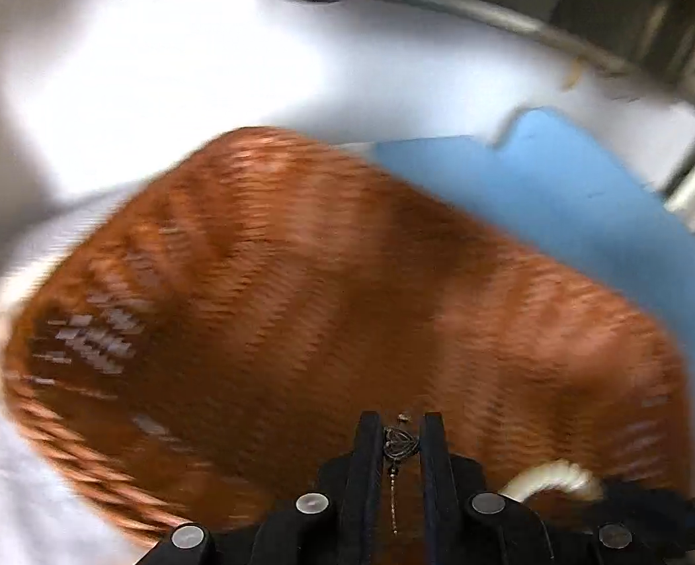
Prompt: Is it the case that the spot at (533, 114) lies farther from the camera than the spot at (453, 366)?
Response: Yes

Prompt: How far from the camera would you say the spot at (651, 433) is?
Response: Approximately 15.7 cm

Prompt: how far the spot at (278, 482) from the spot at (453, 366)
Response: Approximately 10.7 cm

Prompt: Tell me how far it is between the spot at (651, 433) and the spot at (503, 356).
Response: Approximately 9.5 cm

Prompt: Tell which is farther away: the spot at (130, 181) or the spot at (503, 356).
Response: The spot at (130, 181)

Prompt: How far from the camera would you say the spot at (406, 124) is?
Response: Approximately 36.7 cm

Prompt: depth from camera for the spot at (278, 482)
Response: Approximately 14.5 cm

